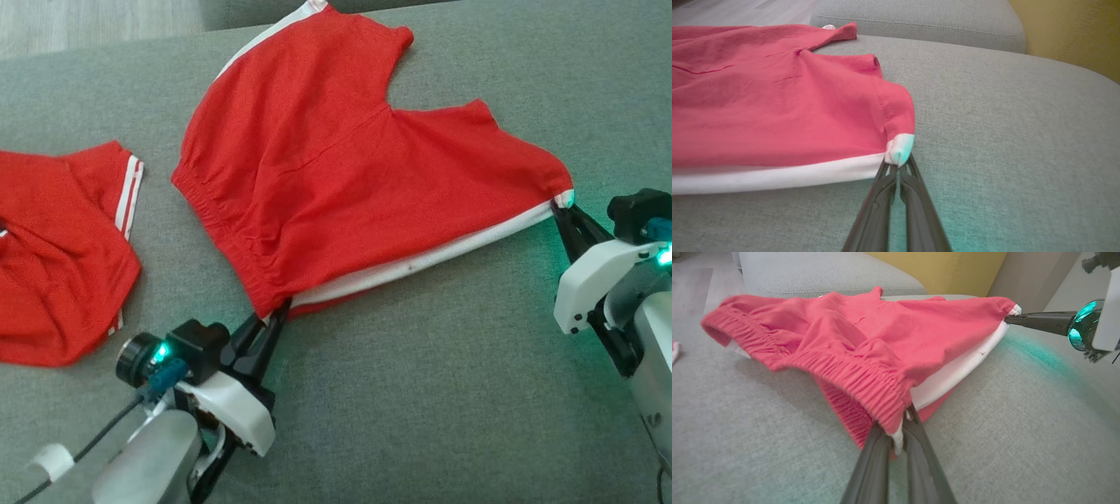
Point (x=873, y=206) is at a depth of 67 millimeters.
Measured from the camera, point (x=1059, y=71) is 238 millimeters away.
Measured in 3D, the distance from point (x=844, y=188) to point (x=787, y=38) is 225 millimeters.
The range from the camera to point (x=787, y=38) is 222 millimeters.
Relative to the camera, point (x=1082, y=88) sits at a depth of 214 millimeters.
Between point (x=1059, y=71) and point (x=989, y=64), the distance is 111 millimeters.
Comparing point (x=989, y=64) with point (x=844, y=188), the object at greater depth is point (x=989, y=64).
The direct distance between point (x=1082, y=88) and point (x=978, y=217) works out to 247 millimeters.
